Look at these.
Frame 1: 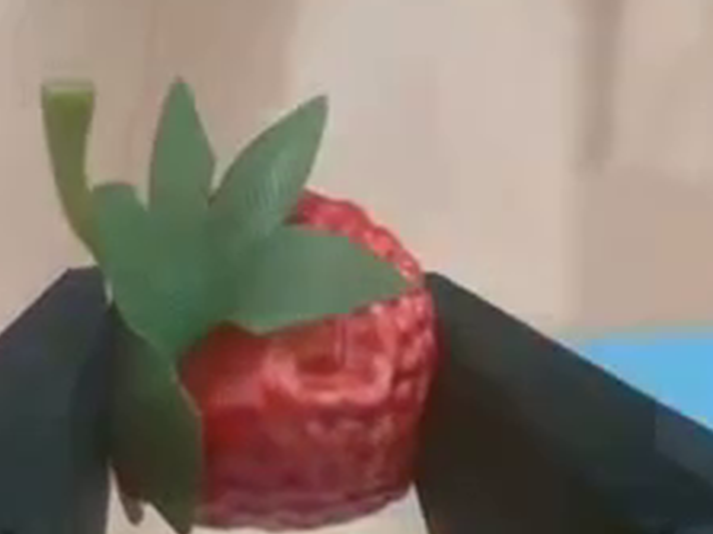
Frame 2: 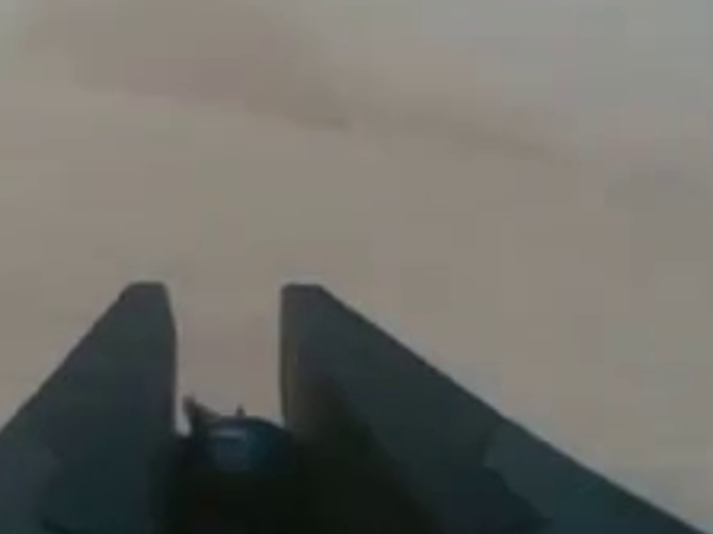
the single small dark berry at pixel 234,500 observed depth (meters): 0.089
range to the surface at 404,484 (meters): 0.071
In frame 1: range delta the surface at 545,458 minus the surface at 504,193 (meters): -0.267
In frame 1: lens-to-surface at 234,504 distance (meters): 0.095
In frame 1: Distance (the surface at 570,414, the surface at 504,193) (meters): 0.265
